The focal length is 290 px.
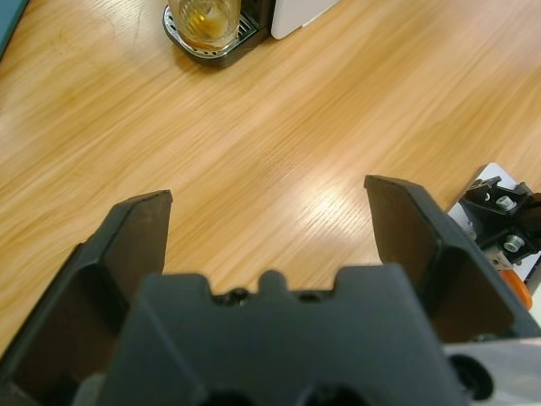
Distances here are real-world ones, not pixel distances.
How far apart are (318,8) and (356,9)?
0.062 meters

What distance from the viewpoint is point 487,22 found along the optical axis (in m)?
0.406

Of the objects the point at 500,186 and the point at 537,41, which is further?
the point at 537,41

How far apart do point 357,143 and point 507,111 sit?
216 mm

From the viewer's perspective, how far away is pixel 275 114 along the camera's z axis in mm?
324

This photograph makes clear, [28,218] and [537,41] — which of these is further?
[537,41]

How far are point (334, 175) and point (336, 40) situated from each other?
0.573 feet

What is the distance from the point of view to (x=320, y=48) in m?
0.353

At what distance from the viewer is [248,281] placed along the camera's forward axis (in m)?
0.280

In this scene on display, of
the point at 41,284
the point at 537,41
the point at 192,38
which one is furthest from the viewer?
the point at 537,41

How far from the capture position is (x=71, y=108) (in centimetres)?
29.0

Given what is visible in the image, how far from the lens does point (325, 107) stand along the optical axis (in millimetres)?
336

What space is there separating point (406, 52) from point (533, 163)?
212mm

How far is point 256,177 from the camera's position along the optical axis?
305 mm

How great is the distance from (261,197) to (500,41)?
0.405 metres

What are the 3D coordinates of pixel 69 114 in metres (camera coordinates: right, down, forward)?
(-0.204, -0.090, 0.288)

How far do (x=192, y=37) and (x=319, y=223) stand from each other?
22.5 cm

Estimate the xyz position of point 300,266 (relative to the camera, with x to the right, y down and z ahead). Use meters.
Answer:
(0.031, 0.065, 0.291)

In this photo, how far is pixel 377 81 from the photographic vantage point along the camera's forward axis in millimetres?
355

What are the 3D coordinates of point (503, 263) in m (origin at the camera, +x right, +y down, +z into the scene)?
(0.244, 0.064, 0.301)

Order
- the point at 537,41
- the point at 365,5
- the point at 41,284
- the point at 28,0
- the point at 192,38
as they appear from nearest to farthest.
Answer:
the point at 41,284 < the point at 192,38 < the point at 28,0 < the point at 365,5 < the point at 537,41

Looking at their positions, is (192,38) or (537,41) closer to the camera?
(192,38)

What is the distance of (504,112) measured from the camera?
0.374 meters
